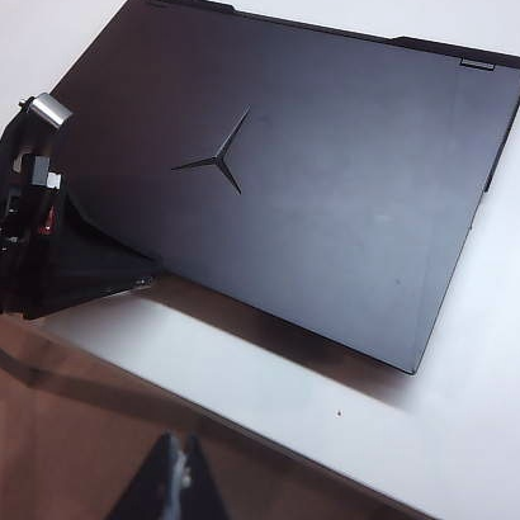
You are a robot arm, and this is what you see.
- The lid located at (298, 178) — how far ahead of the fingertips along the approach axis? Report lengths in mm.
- Something like 300 mm.
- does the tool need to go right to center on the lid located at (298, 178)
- Yes.
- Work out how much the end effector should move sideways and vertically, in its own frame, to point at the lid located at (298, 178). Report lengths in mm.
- It's 52 mm right and 110 mm down in the gripper's frame.
